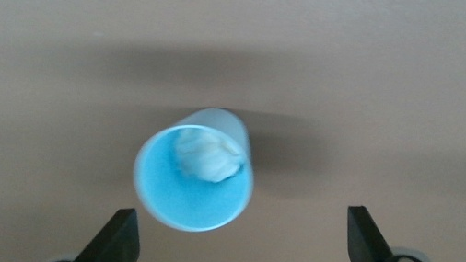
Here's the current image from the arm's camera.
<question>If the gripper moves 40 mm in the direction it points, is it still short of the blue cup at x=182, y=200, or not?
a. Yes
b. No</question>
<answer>a.</answer>
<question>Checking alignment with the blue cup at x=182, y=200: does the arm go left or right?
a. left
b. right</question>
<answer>a.</answer>
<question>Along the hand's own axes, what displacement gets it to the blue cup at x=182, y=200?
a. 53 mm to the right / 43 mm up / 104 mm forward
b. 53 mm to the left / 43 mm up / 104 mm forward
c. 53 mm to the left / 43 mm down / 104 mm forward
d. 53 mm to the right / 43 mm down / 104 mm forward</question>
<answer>c.</answer>
